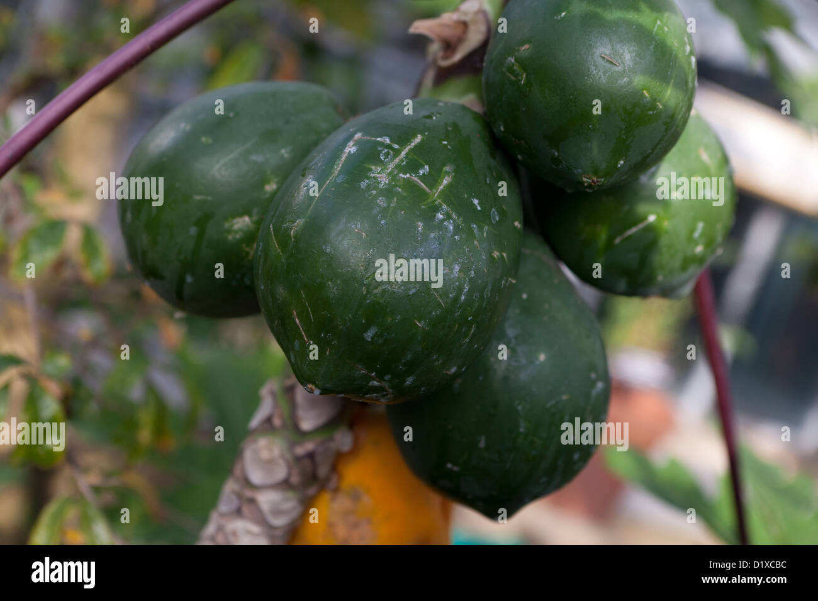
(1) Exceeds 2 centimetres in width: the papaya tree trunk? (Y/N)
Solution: Y
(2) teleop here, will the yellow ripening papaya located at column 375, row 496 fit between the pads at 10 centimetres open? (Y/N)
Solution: Y
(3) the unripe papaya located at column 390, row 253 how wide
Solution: approximately 10.3 centimetres
